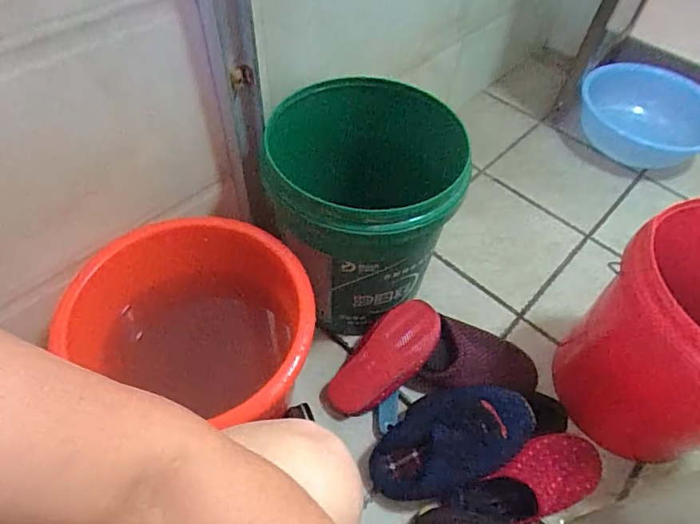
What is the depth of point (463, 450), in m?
0.74
